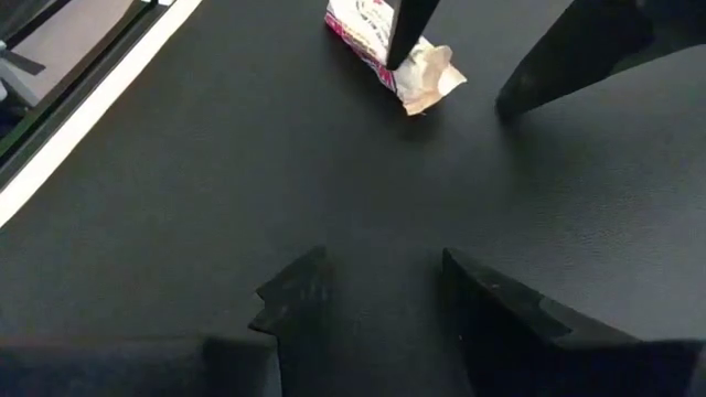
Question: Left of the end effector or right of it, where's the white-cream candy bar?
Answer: The white-cream candy bar? right.

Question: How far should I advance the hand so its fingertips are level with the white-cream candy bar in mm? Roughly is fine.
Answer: I'd say 39 mm.

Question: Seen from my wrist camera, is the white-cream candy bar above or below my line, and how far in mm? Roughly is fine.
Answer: Roughly 51 mm up.

